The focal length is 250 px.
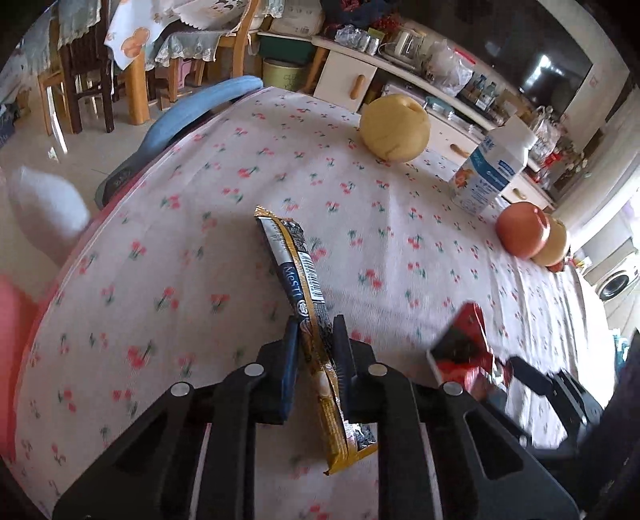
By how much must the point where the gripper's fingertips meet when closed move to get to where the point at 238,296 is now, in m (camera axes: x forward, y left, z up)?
(0.000, 0.043, 0.016)

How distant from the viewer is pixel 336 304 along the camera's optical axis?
0.146 metres

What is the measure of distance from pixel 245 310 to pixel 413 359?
108 mm

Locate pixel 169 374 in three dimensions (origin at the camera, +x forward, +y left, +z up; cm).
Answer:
(9.8, 7.4, -5.7)

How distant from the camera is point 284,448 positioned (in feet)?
0.312

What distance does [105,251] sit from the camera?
0.115m

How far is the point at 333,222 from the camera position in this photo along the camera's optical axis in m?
0.179

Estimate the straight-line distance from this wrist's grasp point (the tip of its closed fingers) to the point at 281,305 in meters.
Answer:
0.022

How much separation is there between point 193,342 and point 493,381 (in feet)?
0.594

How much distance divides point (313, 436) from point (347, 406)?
5.7 cm

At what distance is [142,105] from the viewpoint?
2.504 feet

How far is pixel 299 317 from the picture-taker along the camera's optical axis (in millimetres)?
122

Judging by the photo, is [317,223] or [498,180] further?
[498,180]

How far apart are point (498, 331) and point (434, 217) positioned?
0.425ft

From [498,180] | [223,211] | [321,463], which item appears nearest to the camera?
[321,463]

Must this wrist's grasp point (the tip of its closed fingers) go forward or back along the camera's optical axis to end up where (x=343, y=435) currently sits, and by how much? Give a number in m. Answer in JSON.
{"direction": "back", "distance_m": 0.038}

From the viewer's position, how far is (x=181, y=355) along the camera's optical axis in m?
0.105

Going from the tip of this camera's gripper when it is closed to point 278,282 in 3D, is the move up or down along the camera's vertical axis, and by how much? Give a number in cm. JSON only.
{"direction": "up", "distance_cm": 2.3}

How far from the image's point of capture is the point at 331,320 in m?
0.139

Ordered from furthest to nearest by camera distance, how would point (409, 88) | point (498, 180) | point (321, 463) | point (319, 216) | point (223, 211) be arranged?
1. point (409, 88)
2. point (498, 180)
3. point (319, 216)
4. point (223, 211)
5. point (321, 463)

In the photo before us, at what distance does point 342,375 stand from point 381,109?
0.797 ft

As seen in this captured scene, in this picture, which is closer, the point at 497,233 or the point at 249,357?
the point at 249,357

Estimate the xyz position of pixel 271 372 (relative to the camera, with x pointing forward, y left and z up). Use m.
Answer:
(0.077, 0.015, -0.038)

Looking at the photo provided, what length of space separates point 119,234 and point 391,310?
19.0 cm

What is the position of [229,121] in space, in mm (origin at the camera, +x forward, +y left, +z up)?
(216, 91, 148)

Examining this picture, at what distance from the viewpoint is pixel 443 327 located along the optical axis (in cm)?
15.9
